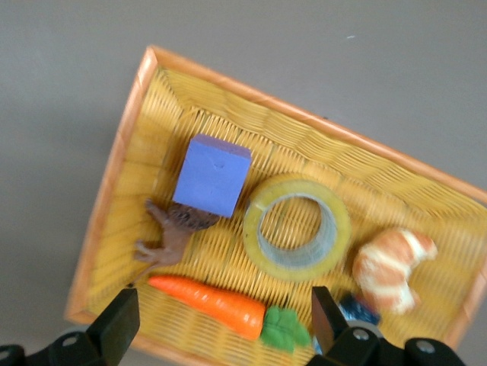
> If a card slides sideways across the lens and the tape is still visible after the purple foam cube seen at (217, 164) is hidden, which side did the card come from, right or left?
left
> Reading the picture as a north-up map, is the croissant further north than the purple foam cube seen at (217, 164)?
no
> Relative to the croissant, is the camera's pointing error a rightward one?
no
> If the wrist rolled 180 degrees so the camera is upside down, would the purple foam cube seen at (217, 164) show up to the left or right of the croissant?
right
